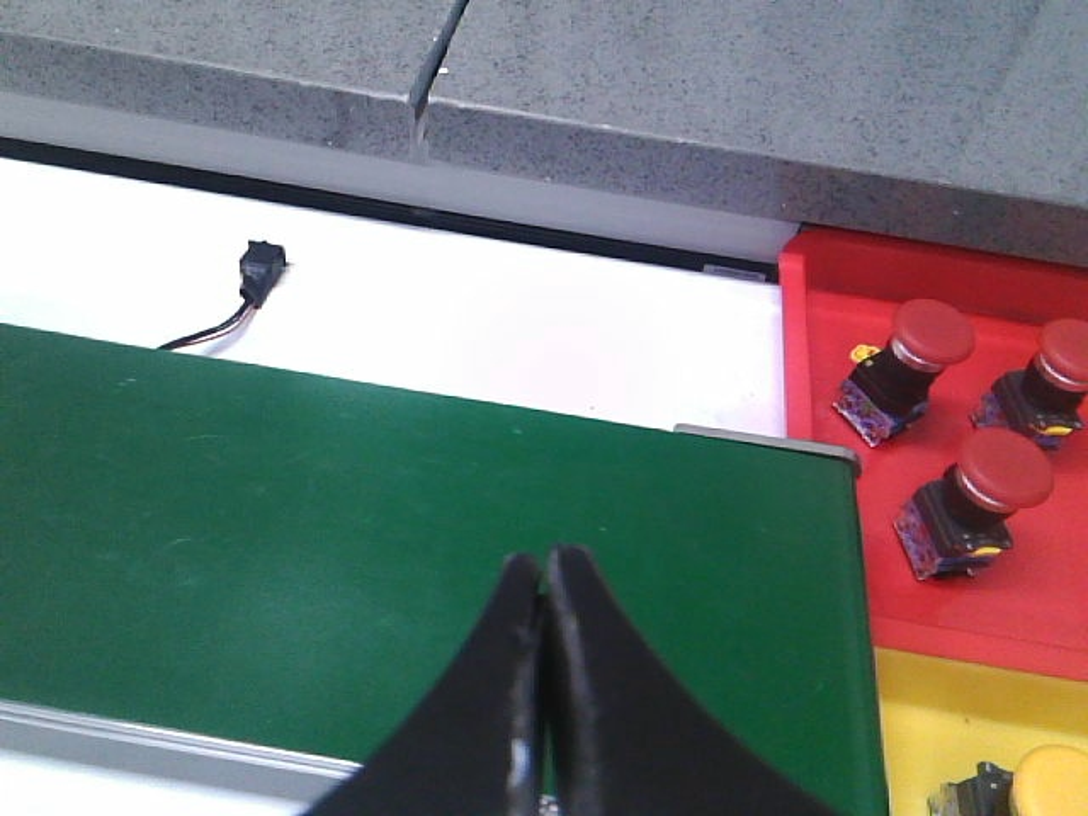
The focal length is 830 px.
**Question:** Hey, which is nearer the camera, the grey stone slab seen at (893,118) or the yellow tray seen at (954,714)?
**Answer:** Of the yellow tray seen at (954,714) and the grey stone slab seen at (893,118), the one nearer the lens is the yellow tray.

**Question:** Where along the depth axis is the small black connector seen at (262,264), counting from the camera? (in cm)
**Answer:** The distance between the lens and the small black connector seen at (262,264) is 47.5 cm.

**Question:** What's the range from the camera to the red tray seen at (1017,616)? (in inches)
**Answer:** The camera is separated from the red tray seen at (1017,616) by 15.2 in.

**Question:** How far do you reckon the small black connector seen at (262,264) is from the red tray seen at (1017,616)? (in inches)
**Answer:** A straight line from the small black connector seen at (262,264) to the red tray seen at (1017,616) would be 16.6 in long.

